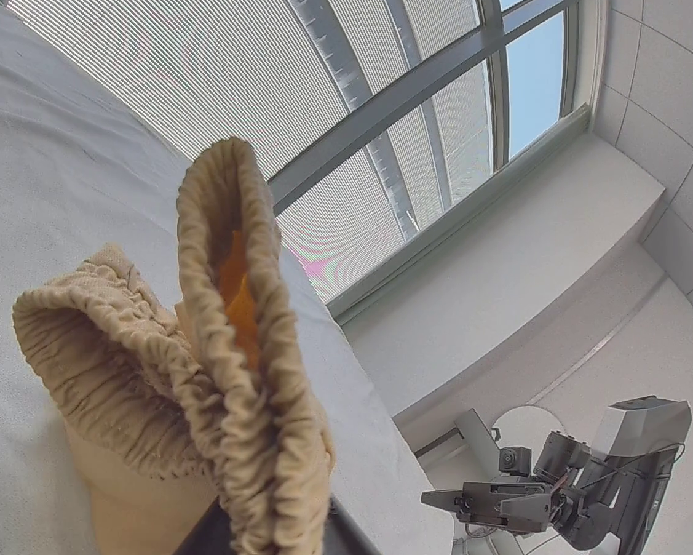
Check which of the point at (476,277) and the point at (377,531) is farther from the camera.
the point at (476,277)

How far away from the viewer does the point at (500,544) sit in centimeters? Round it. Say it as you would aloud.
one hundred seventy-five centimetres

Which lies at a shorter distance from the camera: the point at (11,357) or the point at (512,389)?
the point at (11,357)

